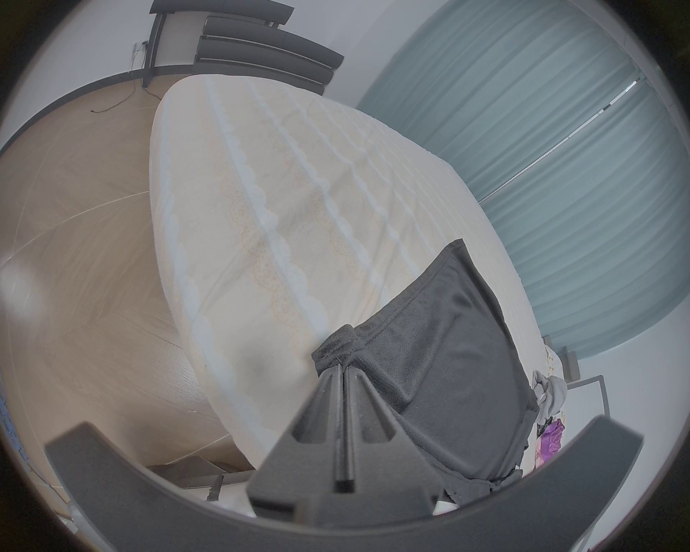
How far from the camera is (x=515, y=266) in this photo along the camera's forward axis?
116.1cm

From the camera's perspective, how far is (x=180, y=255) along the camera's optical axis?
10.5 centimetres

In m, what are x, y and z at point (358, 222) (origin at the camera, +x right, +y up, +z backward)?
(0.017, 0.059, -0.203)

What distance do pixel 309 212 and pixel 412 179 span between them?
326mm

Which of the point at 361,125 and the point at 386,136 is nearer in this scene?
the point at 361,125

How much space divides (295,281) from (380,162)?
30.5 cm

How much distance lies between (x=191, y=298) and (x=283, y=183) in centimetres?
13.3

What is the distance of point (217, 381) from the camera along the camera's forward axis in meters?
0.093

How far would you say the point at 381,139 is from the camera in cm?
40.7

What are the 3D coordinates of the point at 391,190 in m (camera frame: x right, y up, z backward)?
(0.078, 0.141, -0.286)

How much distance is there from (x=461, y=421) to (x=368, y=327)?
18.6 centimetres

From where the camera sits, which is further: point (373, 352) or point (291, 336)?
point (373, 352)

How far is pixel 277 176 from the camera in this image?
168 mm

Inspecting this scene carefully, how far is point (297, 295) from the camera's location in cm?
13.5

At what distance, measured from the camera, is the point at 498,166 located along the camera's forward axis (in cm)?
101.9

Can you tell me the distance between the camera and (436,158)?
2.787 feet

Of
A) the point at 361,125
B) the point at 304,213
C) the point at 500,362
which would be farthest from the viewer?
the point at 361,125

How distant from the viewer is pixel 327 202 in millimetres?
189

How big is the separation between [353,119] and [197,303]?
19.88 inches

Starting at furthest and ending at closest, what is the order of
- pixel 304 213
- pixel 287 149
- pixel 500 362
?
1. pixel 500 362
2. pixel 287 149
3. pixel 304 213

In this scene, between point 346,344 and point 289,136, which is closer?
point 346,344

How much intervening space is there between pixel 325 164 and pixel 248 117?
0.127 meters

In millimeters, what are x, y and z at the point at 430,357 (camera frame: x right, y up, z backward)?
(90, -85, -174)
